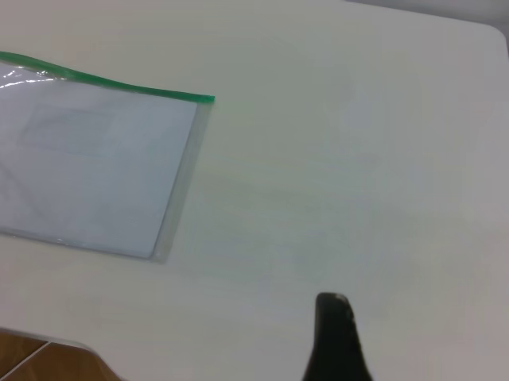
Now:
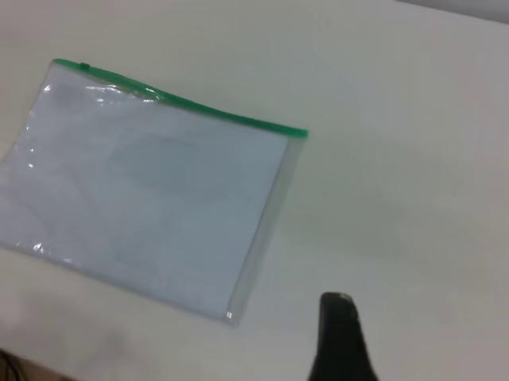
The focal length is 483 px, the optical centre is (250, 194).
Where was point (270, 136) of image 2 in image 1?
[180, 103]
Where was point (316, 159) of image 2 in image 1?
[223, 120]
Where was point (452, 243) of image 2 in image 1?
[345, 177]
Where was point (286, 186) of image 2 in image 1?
[199, 143]
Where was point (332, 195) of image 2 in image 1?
[241, 148]
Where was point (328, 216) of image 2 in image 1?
[238, 165]
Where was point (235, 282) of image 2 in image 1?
[159, 228]
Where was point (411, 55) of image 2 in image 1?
[297, 32]
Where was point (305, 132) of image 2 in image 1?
[212, 97]
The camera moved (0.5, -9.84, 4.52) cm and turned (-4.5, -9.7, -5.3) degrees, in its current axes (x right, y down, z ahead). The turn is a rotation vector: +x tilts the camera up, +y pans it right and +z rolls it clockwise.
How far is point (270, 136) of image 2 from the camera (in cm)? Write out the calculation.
Same point in image 1: (180, 103)
Lens distortion: small
Corrected for the turn = (180, 103) rotated by (4.5, 9.7, 5.3) degrees = (272, 62)
Parallax in y = 62 - 136 = -74 px
Pixels from centre = 62 - 194 = -132 px
Depth = (focal length × move down - pixels from centre × move ahead) / parallax = (483 × (-9.84) - (-132) × 4.52) / (-74) = (-4752.72 - (-596.64)) / (-74) = -4156.08 / (-74) = 56.2 cm
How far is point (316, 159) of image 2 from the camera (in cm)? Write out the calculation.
Same point in image 1: (223, 120)
Lens distortion: small
Corrected for the turn = (223, 120) rotated by (4.5, 9.7, 5.3) degrees = (314, 82)
Parallax in y = 82 - 159 = -77 px
Pixels from centre = 82 - 194 = -112 px
Depth = (focal length × move down - pixels from centre × move ahead) / parallax = (483 × (-9.84) - (-112) × 4.52) / (-77) = (-4752.72 - (-506.24)) / (-77) = -4246.48 / (-77) = 55.1 cm
